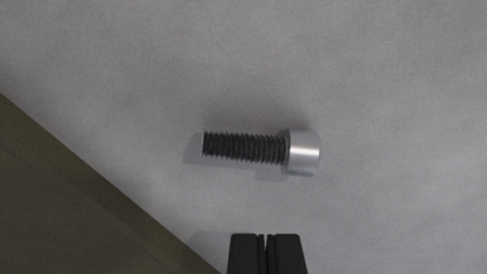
(1) How far left or right of the fingertips is the bolt seen at (281, 151) in metres?
Solution: right 0.005 m
(2) How far left or right of the fingertips is the point at (181, 271) in metres?
Solution: left 0.033 m
(3) How far left or right of the fingertips is the point at (333, 68) in metres?
Solution: right 0.020 m
(4) How far left or right of the fingertips is the point at (396, 266) in metres?
Solution: right 0.065 m
